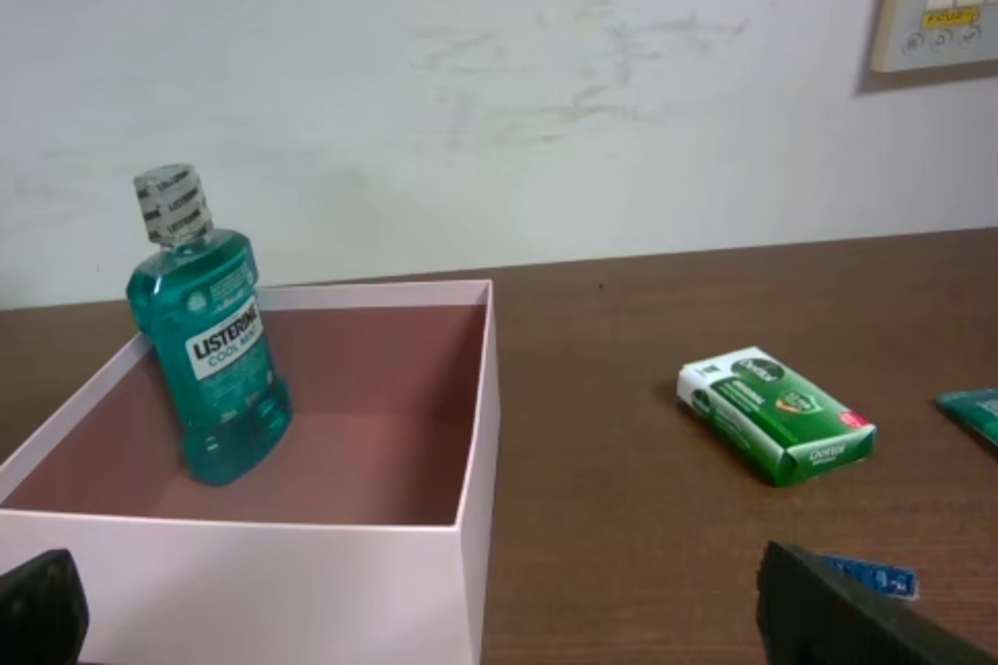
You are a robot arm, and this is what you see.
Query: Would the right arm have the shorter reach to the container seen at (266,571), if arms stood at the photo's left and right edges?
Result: No
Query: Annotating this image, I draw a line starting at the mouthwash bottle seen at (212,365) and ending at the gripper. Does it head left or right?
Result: Right
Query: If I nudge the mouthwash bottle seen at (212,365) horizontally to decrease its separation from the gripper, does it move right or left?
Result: Right
